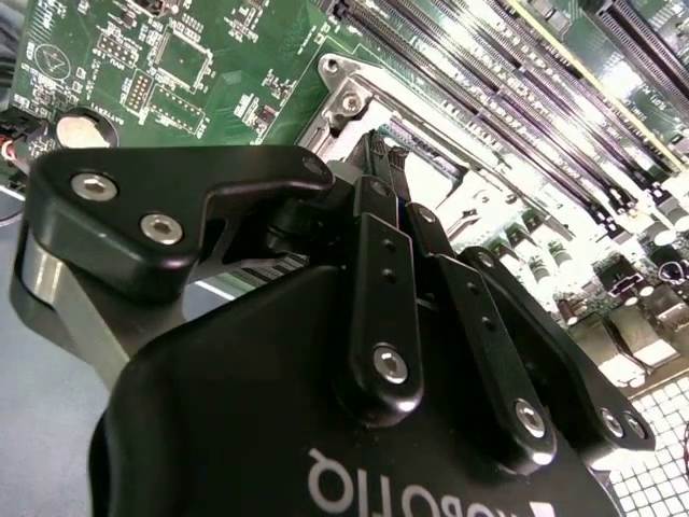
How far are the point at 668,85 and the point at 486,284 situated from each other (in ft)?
0.352

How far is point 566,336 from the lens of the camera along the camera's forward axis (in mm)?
110

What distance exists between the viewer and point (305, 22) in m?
0.144

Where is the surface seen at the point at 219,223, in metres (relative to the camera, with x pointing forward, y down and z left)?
(0.099, -0.008, 0.028)

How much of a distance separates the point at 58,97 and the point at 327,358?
0.525ft

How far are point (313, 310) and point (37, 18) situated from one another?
15.1 cm

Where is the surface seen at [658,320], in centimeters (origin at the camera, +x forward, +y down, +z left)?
(20.8, 3.1, -15.6)

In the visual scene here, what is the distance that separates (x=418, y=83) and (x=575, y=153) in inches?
2.77

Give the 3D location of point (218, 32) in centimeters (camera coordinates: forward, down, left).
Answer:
(14.7, -7.8, 4.3)

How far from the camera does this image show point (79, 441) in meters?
0.288

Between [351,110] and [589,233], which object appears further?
[589,233]

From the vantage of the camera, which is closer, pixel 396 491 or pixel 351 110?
pixel 396 491

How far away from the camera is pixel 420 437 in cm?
7.0

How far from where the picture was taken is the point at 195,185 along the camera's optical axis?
8.7 cm

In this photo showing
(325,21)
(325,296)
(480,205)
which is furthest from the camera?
(480,205)

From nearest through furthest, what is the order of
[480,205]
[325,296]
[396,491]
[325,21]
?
[396,491]
[325,296]
[325,21]
[480,205]

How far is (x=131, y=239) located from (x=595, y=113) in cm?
16.7

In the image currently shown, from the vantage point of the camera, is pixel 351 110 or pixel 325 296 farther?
pixel 351 110

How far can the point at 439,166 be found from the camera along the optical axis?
17.2 cm

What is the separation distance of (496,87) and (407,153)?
0.128 feet

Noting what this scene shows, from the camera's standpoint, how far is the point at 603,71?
0.497 ft

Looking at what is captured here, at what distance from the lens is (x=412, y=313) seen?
83 millimetres

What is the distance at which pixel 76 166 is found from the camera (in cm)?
7.5
